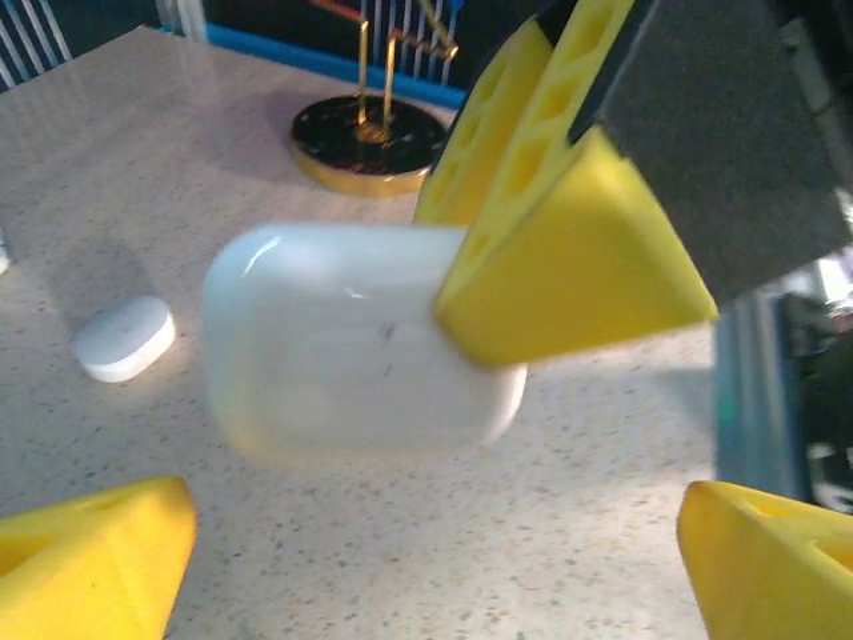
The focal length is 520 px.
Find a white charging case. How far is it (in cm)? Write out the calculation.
Pixel: (131, 334)
Edge pixels: (106, 311), (147, 366)
Apparent span = √((147 - 106)² + (366 - 311)²) = 69 px
Physical span ≈ 4.4 cm
Depth = focal length × physical span / apparent span = 520 × 4.4 / 69 = 33.2 cm
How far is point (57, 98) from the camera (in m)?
0.52
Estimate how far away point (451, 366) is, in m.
0.09
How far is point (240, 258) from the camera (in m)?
0.08
